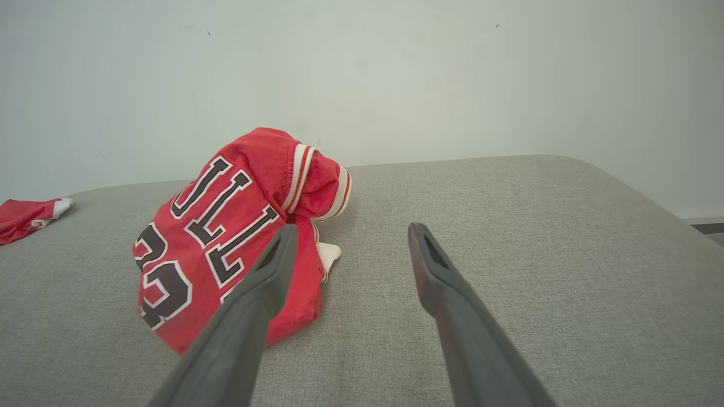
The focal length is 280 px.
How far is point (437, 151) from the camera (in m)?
0.65
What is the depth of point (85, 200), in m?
0.48
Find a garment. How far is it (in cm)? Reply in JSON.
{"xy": [226, 237], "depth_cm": 20.4}
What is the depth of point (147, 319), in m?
0.20
